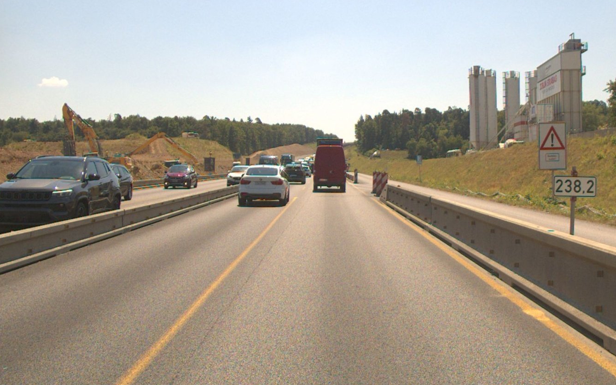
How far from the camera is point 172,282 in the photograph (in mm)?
9889

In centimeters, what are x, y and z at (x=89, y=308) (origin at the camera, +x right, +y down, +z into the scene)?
(-233, 117, 812)

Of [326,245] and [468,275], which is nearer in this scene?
[468,275]

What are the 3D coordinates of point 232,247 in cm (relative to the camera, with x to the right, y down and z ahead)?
(-140, 97, 1406)

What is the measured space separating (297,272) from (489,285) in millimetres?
2761

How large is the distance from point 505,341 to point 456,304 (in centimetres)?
174

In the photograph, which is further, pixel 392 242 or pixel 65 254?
pixel 392 242

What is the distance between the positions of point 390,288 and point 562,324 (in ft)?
9.05

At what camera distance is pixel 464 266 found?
11.3 metres

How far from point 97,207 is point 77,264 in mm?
5430

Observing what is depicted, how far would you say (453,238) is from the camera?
1444 centimetres

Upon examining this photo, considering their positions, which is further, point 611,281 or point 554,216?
point 554,216

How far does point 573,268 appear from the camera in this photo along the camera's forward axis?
763 centimetres

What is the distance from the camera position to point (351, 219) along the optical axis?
68.1 feet

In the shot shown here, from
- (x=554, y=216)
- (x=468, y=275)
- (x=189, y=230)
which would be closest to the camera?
(x=468, y=275)

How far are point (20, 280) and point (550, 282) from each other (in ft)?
22.1

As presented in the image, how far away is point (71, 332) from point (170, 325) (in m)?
0.90

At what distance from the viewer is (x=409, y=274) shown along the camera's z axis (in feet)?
34.6

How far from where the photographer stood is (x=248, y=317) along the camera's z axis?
7630mm

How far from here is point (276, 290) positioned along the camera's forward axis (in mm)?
9160

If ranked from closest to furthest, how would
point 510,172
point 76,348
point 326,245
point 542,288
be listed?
point 76,348 → point 542,288 → point 326,245 → point 510,172

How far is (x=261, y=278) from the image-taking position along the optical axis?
402 inches

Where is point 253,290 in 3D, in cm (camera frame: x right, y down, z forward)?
(-66, 115, 924)
